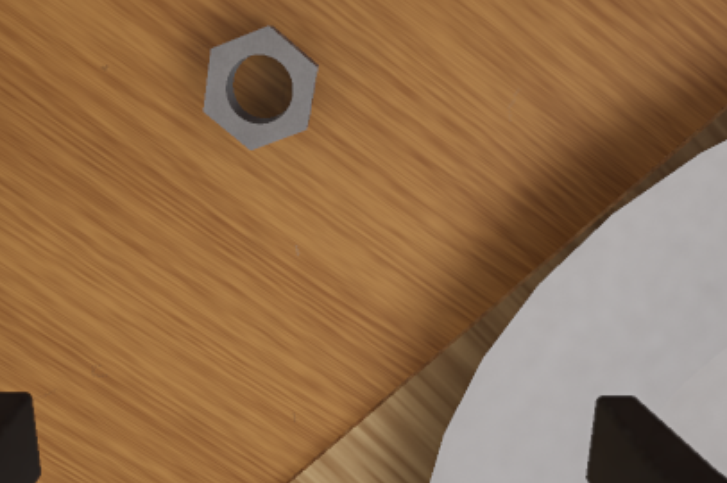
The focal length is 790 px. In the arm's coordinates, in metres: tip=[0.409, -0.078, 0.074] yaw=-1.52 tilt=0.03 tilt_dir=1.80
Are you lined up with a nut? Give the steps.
Nut: pixel (226, 97)
Spot straight below the gripper: (326, 226)
Offset right in the picture ≈ -0.024 m
Offset up in the picture ≈ 0.034 m
Picture right, in the arm's axes = (cos(yaw), sin(yaw)) = (cos(-1.52), sin(-1.52)) = (0.051, -0.999)
Picture up, in the arm's axes = (-sin(yaw), cos(yaw)) = (0.999, 0.051)
Move = offset right × picture right + offset up × picture up = -0.024 × (0.051, -0.999) + 0.034 × (0.999, 0.051) = (0.033, 0.026) m
Goal = tip + move = (0.409, -0.078) + (0.033, 0.026) = (0.442, -0.052) m
Distance to move = √(0.033² + 0.026²) = 0.042 m
Lined up (within 0.02 m)? 0.042 ≥ 0.02, so no
